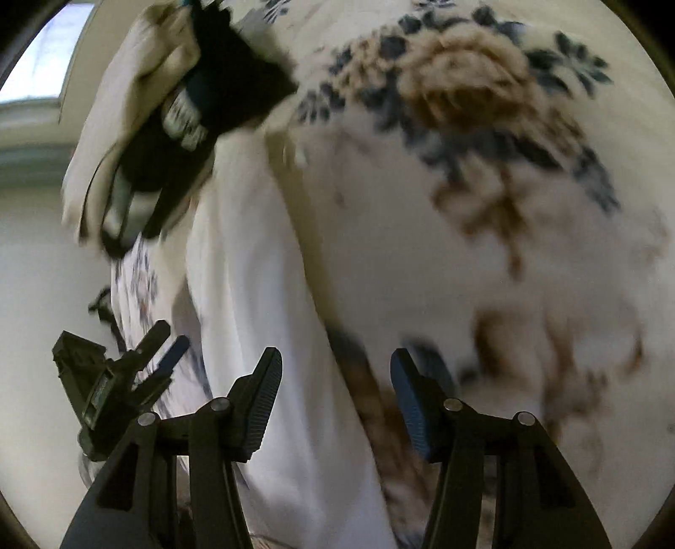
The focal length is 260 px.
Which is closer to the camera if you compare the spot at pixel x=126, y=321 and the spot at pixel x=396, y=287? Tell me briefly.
The closer one is the spot at pixel x=396, y=287.
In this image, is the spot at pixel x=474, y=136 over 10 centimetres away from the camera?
Yes
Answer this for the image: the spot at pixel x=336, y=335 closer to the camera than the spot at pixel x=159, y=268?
Yes
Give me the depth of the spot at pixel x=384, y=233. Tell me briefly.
I'd say 18.0 centimetres.
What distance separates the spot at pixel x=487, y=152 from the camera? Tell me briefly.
The camera is 13.4 centimetres from the spot at pixel x=487, y=152.
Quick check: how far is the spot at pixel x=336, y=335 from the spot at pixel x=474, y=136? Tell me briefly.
approx 18.5 centimetres
